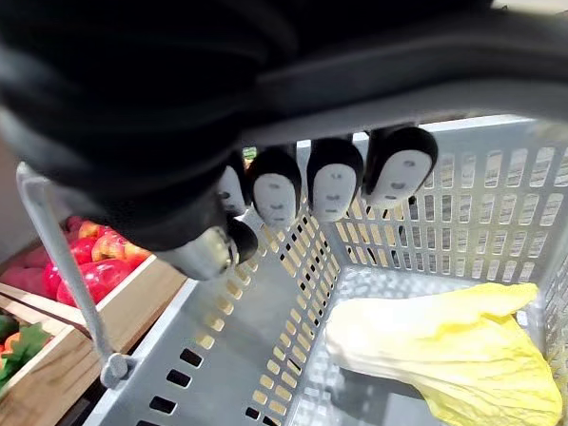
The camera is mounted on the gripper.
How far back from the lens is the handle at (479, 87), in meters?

0.052 m

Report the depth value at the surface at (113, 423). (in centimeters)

13.7 cm

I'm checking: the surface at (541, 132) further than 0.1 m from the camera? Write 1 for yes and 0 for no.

1

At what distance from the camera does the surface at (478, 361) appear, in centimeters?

21.0 cm

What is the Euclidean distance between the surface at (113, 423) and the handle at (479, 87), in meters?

0.195 m

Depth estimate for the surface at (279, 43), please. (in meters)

0.052 m

